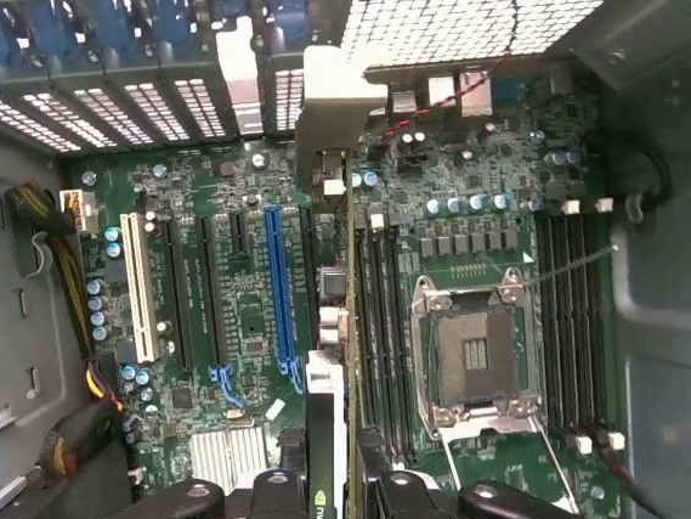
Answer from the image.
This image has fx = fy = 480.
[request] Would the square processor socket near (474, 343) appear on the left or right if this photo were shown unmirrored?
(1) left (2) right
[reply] (2) right
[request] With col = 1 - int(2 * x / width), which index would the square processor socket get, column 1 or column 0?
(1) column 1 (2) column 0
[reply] (2) column 0
